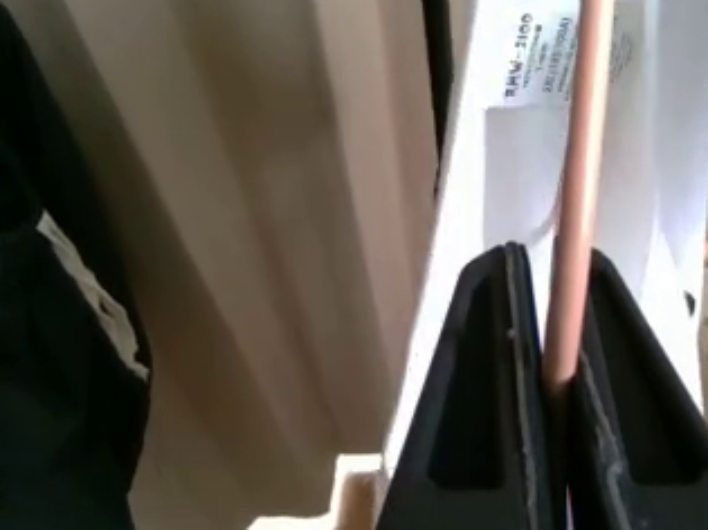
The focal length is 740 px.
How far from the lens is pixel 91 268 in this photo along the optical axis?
508 mm

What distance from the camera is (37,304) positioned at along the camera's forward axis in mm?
433

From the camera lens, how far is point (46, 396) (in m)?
0.415

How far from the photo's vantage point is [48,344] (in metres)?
0.432
